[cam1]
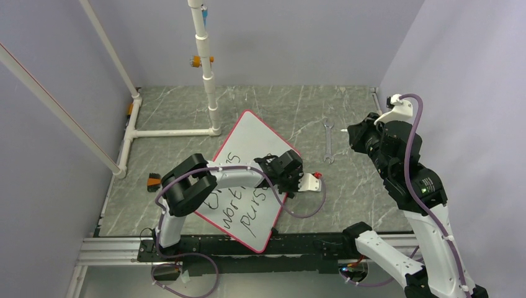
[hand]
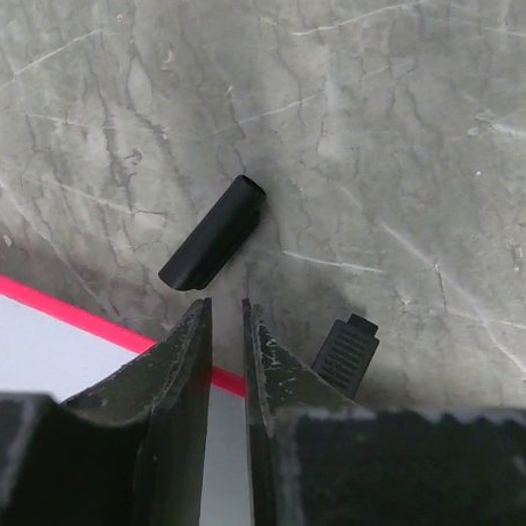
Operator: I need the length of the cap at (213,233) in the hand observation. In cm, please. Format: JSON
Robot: {"result_cm": 4.2}
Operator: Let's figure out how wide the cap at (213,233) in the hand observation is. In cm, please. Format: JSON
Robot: {"result_cm": 1.5}
